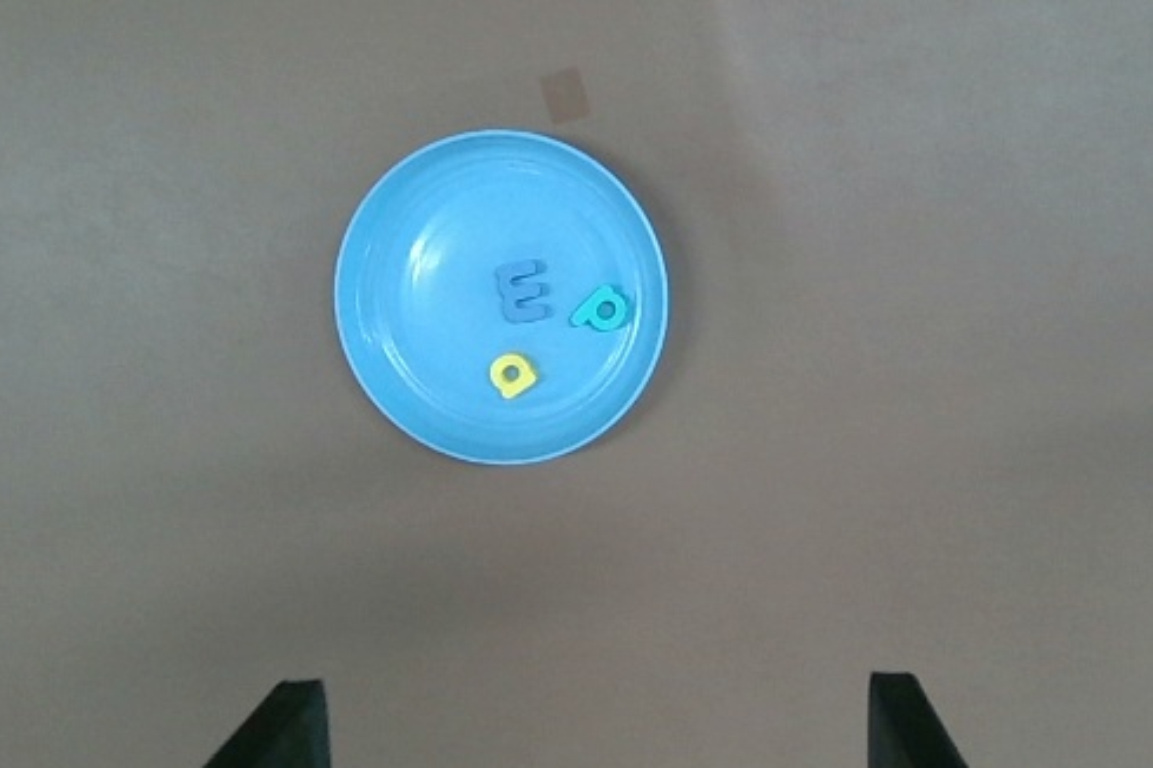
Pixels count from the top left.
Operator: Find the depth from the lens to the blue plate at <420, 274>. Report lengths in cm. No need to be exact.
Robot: 56 cm
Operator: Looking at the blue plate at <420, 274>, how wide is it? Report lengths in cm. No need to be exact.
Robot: 20 cm
